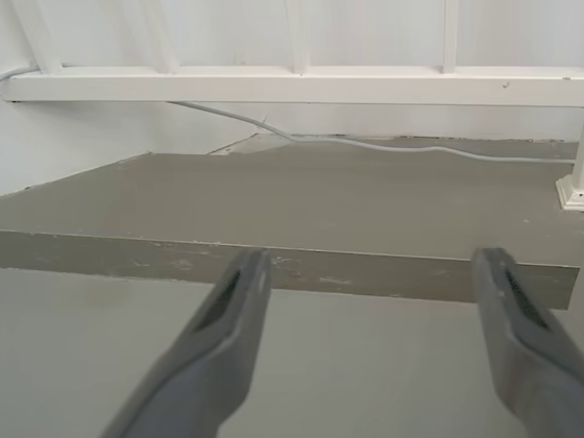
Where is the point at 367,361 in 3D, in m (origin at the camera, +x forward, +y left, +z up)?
(0.595, -0.091, -0.168)

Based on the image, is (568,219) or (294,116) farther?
(294,116)

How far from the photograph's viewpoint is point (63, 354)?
681mm

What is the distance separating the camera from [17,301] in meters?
0.777

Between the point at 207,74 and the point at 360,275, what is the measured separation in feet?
1.143

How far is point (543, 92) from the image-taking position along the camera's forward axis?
0.596 metres

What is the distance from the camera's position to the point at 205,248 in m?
0.713

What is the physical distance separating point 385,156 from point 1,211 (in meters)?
0.617

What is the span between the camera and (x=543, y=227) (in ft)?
2.088

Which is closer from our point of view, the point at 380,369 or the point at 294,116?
the point at 380,369

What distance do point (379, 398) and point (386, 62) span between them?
0.583m

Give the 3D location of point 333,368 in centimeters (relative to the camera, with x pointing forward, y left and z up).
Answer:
(59.4, -5.0, -17.5)

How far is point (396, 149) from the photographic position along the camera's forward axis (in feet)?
2.767

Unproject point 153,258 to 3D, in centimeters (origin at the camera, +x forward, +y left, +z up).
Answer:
(75.1, 19.2, -5.5)

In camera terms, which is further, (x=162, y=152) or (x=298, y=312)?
(x=162, y=152)

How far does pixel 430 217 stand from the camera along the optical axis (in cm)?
68.9

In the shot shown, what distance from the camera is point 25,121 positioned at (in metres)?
0.848

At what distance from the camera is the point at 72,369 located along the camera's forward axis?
2.158 feet

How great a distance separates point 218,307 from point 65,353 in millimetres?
667

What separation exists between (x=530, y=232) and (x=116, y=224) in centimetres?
58.3

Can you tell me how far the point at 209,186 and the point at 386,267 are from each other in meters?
0.335
